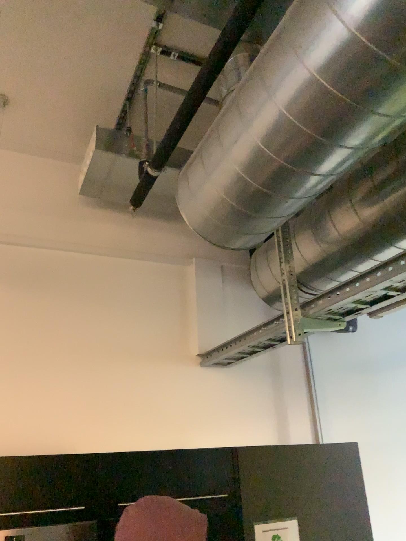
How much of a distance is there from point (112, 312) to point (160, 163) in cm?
112

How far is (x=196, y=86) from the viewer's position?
1412mm

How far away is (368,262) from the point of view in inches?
70.6

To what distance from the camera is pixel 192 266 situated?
114 inches

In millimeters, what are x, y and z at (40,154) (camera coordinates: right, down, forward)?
(-966, -660, 2697)

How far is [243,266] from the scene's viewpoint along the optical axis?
3051mm

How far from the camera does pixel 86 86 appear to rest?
87.4 inches

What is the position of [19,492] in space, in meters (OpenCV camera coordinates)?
(-0.63, 0.78, 1.55)

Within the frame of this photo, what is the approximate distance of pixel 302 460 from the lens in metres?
2.04

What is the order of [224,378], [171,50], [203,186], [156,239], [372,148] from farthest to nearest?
1. [156,239]
2. [224,378]
3. [171,50]
4. [203,186]
5. [372,148]

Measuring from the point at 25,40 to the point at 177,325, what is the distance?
166 centimetres

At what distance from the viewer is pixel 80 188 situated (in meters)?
2.50

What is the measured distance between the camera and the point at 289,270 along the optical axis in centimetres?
205

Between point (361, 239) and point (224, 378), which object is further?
point (224, 378)

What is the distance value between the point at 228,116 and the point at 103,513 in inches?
56.8

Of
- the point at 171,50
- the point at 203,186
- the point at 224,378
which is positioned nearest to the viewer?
the point at 203,186

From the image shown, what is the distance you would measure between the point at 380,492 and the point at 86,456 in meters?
2.12

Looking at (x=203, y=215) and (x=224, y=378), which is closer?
(x=203, y=215)

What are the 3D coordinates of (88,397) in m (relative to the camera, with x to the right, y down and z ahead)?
(-0.59, 0.69, 2.34)

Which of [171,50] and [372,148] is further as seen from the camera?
[171,50]

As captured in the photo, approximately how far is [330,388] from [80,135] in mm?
2229

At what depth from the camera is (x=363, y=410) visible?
303 centimetres

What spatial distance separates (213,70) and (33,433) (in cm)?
183
